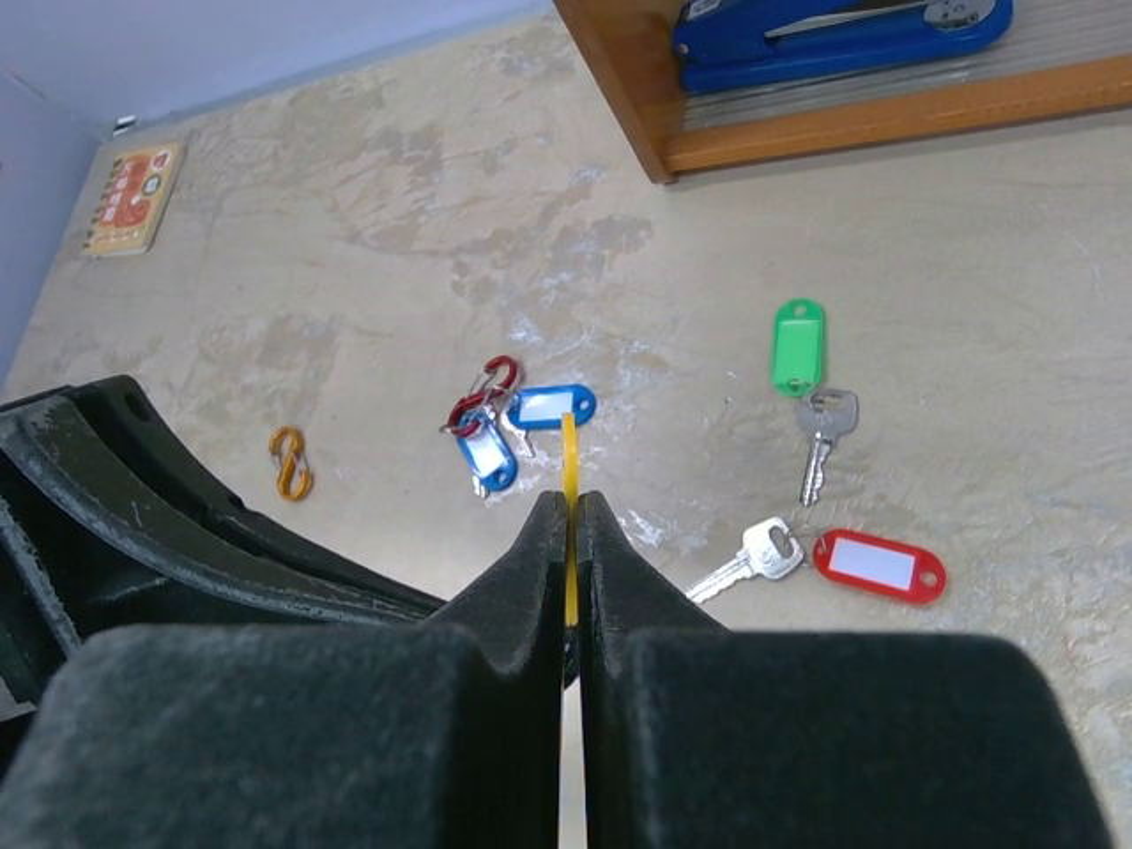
<question>Find the true width of the red-tagged key located at (862,561). Answer in centimeters.</question>
<answer>roughly 2.1 cm</answer>
<question>Jaw opening for the green-tagged key located at (800,322), in centimeters?</question>
<answer>roughly 2.2 cm</answer>
<question>Okay, the green-tagged key located at (800,322) versus the orange clip located at (289,458): which one's closer to the camera?</question>
<answer>the green-tagged key</answer>
